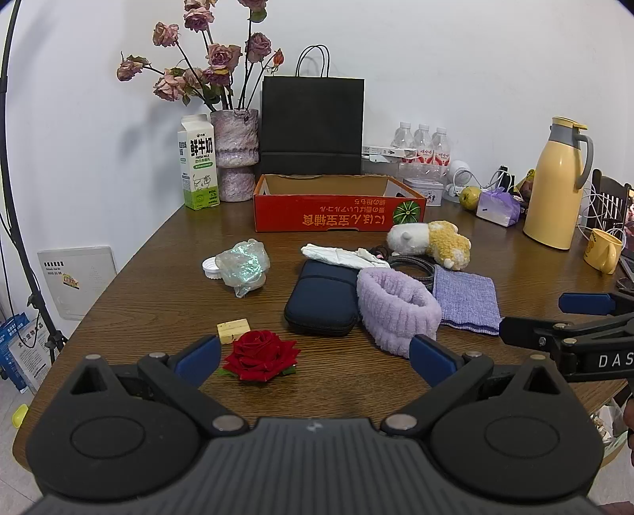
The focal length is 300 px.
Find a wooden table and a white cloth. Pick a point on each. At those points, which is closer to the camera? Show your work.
Wooden table: at (159, 301), depth ≈ 32.8 cm
White cloth: at (336, 253), depth ≈ 37.4 cm
Comparison: 32.8 < 37.4
Closer to the camera: wooden table
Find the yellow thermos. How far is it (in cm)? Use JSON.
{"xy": [556, 185], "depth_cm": 48.1}
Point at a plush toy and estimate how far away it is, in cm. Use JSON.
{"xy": [430, 239], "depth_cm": 42.9}
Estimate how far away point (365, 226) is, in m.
0.544
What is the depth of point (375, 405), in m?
0.210
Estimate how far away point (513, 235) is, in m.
0.590
